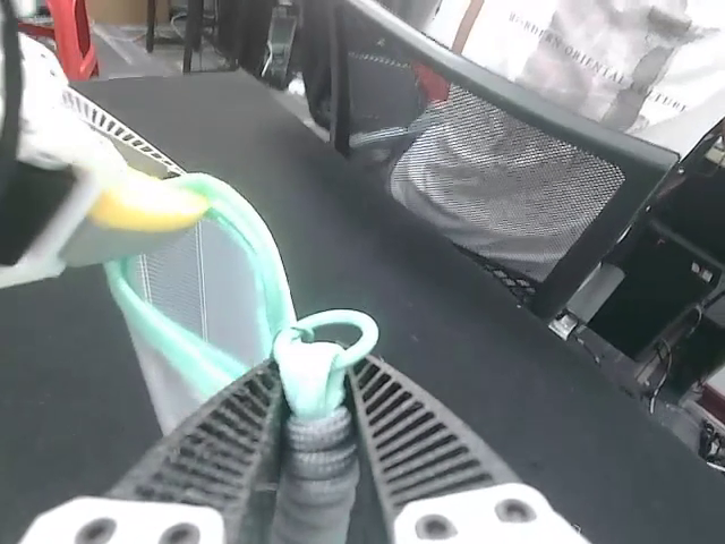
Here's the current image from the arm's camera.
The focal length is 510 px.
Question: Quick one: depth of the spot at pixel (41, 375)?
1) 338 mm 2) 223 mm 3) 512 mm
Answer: 1)

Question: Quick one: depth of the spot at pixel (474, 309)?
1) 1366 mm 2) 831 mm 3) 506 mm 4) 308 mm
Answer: 3)

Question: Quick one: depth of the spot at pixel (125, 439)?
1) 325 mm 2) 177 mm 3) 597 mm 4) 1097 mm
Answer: 1)

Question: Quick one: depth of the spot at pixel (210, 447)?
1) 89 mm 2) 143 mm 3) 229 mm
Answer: 1)

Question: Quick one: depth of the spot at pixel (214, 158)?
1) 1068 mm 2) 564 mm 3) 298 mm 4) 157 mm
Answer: 2)

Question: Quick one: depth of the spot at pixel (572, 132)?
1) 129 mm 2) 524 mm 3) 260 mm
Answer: 2)

